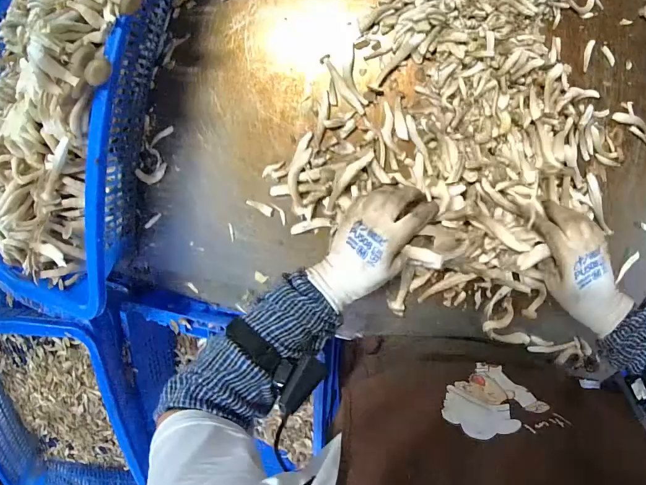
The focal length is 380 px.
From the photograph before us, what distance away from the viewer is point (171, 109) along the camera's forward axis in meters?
0.545

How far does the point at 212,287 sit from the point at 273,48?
37.0 cm

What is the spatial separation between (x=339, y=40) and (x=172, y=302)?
520mm

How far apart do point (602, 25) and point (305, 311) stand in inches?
22.48

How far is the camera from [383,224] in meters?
0.412

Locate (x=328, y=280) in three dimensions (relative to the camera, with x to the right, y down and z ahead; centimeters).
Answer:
(0.7, 4.4, 44.0)

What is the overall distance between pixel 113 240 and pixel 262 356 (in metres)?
0.306

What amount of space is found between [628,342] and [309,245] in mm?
438

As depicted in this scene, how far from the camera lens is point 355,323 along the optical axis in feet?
1.936

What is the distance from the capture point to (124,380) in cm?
62.5

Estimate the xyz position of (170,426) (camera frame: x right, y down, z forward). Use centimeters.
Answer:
(-15.6, 16.6, 31.1)

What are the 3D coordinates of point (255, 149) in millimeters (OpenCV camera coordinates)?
(-102, -131, 532)

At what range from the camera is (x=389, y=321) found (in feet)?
1.835

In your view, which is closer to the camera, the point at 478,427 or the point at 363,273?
the point at 478,427

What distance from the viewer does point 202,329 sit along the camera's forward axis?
593mm

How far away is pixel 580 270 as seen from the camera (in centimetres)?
35.1

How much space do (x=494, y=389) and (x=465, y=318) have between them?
0.210m

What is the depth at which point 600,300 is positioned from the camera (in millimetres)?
345

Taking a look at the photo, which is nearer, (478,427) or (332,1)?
(478,427)

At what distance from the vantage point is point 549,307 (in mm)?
508
